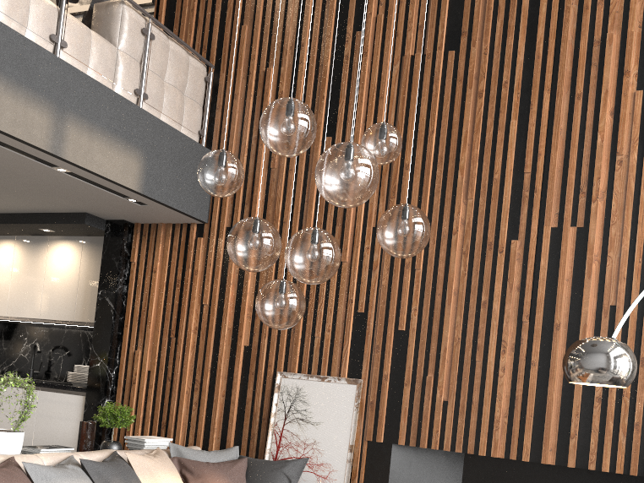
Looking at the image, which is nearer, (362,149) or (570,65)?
(362,149)

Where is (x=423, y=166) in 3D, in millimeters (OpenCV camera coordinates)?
(755, -542, 5658)

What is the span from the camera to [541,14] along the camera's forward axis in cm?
552

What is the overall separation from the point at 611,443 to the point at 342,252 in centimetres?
237

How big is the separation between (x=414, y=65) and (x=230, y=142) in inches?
64.6

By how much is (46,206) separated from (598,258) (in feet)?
14.5

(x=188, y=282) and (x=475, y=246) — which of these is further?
(x=188, y=282)

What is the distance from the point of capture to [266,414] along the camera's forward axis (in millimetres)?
5712

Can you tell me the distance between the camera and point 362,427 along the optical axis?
537 cm

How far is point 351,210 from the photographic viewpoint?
19.0 ft

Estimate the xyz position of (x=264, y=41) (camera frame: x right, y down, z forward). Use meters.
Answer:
(-0.48, -1.63, 6.50)

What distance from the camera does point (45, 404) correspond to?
21.5 ft

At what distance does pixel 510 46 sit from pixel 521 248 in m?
1.47

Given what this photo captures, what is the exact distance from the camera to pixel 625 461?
4.60 meters

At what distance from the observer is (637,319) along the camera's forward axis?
478cm

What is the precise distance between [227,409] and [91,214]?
6.85 feet

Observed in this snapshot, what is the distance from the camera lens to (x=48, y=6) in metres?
4.93

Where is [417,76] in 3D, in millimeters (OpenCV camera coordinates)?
(712, -1214, 5820)

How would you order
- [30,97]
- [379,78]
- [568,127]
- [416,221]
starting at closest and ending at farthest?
[416,221] < [30,97] < [568,127] < [379,78]

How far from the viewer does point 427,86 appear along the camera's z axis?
18.9 ft

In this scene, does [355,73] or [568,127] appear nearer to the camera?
[568,127]

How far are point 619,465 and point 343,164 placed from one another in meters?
3.14

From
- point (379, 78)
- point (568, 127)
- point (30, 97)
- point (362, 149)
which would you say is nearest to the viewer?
point (362, 149)
